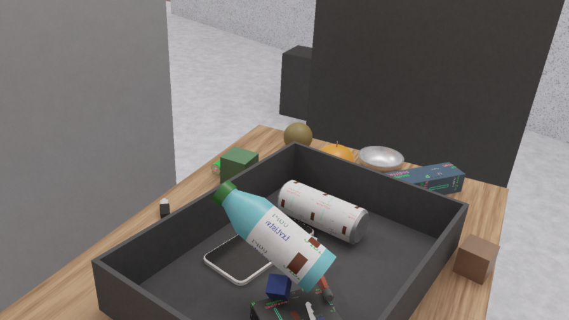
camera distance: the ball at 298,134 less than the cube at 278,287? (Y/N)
N.

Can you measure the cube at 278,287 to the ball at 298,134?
0.422 m.

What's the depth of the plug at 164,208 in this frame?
0.764 m.

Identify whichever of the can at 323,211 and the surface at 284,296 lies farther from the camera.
The can at 323,211.

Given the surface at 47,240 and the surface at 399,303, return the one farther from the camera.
The surface at 47,240.

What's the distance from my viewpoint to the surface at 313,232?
0.734 m.

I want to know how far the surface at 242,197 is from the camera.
0.573 m.

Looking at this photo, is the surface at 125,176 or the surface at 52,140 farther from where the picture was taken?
The surface at 125,176.

